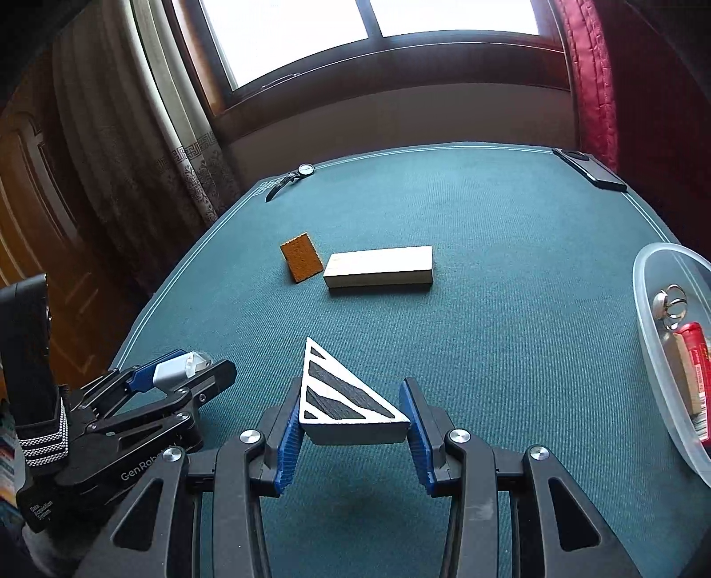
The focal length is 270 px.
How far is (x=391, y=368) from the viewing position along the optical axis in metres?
0.17

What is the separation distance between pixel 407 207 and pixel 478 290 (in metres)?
0.15

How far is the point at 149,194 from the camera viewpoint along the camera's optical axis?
0.68 meters

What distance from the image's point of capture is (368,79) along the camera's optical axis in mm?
492

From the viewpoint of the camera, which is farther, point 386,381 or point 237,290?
point 237,290

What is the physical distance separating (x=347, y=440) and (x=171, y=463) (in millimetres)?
65

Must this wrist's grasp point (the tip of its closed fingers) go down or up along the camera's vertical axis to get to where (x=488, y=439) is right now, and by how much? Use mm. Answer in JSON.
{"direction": "down", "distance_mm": 32}

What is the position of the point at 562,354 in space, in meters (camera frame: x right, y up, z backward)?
(0.133, -0.026, -0.140)

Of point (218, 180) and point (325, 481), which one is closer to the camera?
point (325, 481)

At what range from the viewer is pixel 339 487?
0.13 metres

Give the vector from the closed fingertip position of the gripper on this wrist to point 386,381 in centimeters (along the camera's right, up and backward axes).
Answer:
(1.7, -0.6, -3.8)

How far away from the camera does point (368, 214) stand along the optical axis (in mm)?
306

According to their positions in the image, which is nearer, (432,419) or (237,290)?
(432,419)

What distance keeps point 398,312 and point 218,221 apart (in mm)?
463

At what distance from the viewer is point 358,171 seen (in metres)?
0.42

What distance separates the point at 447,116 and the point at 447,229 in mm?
487

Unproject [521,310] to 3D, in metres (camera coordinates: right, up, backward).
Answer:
(0.116, 0.002, -0.171)

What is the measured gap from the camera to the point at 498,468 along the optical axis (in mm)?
65

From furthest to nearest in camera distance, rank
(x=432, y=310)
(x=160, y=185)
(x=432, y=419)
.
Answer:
(x=160, y=185), (x=432, y=310), (x=432, y=419)

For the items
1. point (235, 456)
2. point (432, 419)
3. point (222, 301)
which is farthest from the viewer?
point (222, 301)

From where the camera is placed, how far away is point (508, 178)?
0.30 meters

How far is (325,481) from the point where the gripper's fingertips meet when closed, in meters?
0.06

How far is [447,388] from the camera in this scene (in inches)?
6.00

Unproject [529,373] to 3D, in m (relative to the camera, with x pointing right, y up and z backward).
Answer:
(0.105, -0.037, -0.141)

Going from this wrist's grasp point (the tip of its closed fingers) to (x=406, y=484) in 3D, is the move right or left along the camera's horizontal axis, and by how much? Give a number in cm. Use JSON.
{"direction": "right", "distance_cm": 2.5}

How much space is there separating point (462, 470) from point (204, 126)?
3.273ft

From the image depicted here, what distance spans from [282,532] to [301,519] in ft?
0.05
